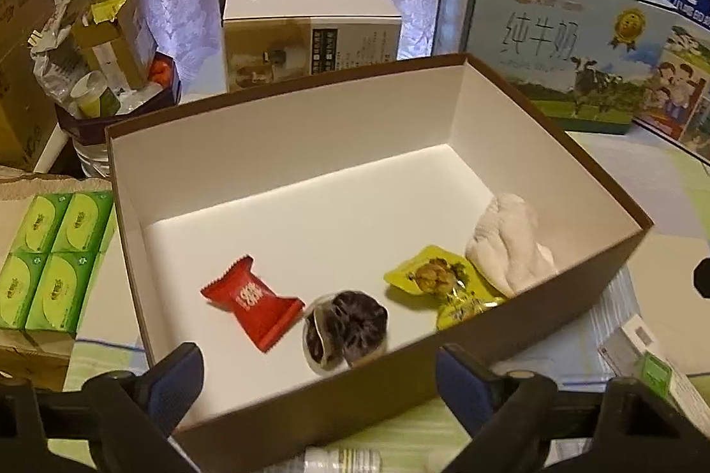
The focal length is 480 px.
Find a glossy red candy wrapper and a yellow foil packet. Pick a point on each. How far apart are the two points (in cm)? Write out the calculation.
Glossy red candy wrapper: pixel (263, 315), depth ≈ 34.7 cm
Yellow foil packet: pixel (441, 275), depth ≈ 37.2 cm
Difference in the image plane ≈ 14.1 cm
Depth difference = 37.2 - 34.7 = 2.5 cm
Straight-line distance = √(difference in the image plane² + depth difference²) = √(14.1² + 2.5²) = 14.3 cm
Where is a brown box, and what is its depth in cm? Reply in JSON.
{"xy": [118, 48], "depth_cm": 87.8}
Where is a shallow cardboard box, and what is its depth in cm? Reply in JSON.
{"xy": [331, 177], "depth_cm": 47.1}
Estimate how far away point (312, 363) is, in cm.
33.9
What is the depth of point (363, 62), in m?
0.48
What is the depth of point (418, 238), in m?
0.43
